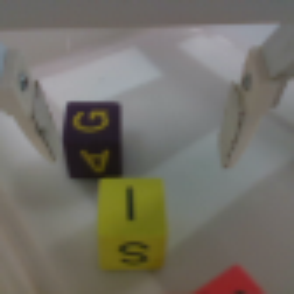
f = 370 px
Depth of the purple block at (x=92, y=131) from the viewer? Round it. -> Somewhere near 21 centimetres.
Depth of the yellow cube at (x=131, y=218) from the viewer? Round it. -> Somewhere near 18 centimetres.
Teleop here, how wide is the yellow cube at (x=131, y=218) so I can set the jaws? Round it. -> My estimate is 3 centimetres.
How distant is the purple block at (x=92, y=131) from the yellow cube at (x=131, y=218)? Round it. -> Just about 6 centimetres.
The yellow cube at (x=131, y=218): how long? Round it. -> It's 4 centimetres long.
